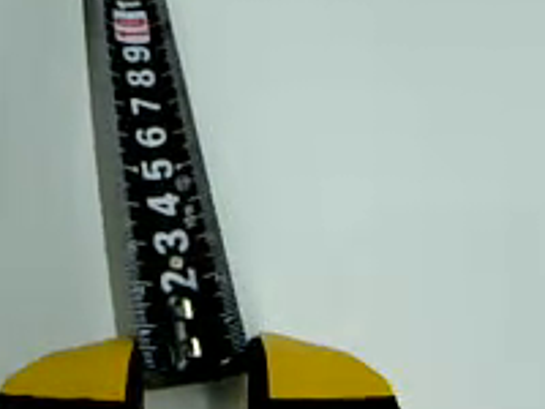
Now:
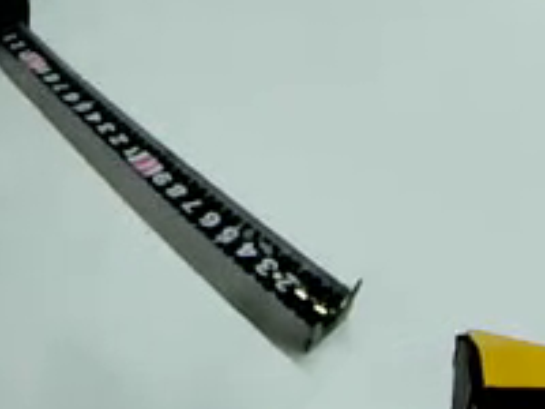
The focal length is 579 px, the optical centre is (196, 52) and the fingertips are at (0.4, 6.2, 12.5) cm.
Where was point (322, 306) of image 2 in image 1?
[199, 347]
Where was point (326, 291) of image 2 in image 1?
[218, 329]
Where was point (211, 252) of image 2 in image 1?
[121, 180]
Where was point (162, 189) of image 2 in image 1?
[124, 67]
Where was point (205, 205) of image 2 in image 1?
[160, 115]
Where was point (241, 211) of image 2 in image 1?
[194, 148]
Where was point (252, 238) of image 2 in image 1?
[182, 191]
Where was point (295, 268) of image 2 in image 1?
[204, 269]
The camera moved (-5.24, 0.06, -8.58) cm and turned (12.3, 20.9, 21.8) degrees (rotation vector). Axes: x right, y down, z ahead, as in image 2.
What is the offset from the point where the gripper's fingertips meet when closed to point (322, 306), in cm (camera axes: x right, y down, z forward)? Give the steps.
In image 1: (199, 347)
Lens distortion: significant, but it mostly cancels in the depth
Without the rotation = (199, 347) rotated by (-12.3, -20.9, -21.8) degrees = (129, 553)
Disparity in y = 553 − 306 = 247 px
Pixels from centre = 553 − 52 = 501 px
Depth = (focal length × move down − pixels from centre × move ahead) / disparity = (579 × 0.06 − 501 × (-8.58)) / 247 = (34.74 − (-4298.58)) / 247 = 4333.32 / 247 = 17.5 cm
Right of the camera ≈ 4.2 cm
Down from the camera ≈ 8.4 cm
From the fingertips = (right, down, depth) − fingertips = (4.2, 8.4, 17.5) − (0.4, 6.2, 12.5) = (3.8, 2.2, 5.0) cm
Is that point where the fingertips would close? no
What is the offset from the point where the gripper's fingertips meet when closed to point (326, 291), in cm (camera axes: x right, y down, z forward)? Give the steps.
In image 1: (218, 329)
Lens distortion: significant, but it mostly cancels in the depth
Without the rotation = (218, 329) rotated by (-12.3, -20.9, -21.8) degrees = (141, 517)
Disparity in y = 517 − 291 = 226 px
Pixels from centre = 517 − 52 = 465 px
Depth = (focal length × move down − pixels from centre × move ahead) / disparity = (579 × 0.06 − 465 × (-8.58)) / 226 = (34.74 − (-3989.7)) / 226 = 4024.44 / 226 = 17.8 cm
Right of the camera ≈ 4.3 cm
Down from the camera ≈ 8.0 cm
From the fingertips = (right, down, depth) − fingertips = (4.3, 8.0, 17.8) − (0.4, 6.2, 12.5) = (3.9, 1.8, 5.3) cm
Is that point where the fingertips would close? no
